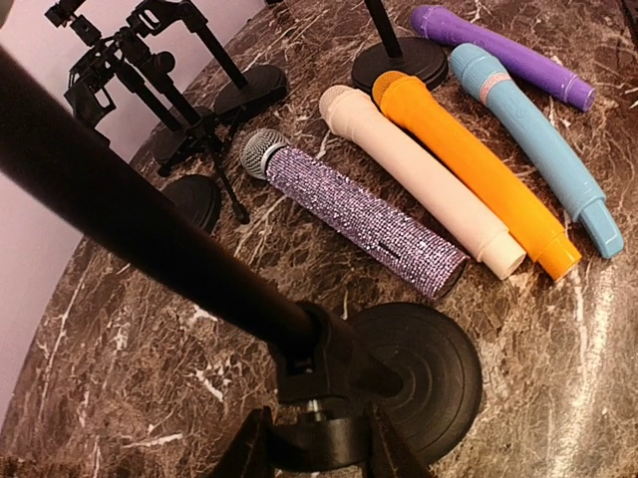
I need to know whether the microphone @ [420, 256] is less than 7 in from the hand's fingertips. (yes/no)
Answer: yes
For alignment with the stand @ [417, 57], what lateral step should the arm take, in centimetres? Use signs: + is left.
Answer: -11.1
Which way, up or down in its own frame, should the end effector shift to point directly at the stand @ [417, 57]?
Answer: up
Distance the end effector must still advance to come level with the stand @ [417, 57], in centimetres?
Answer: 31.2
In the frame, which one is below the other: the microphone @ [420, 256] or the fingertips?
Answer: the fingertips
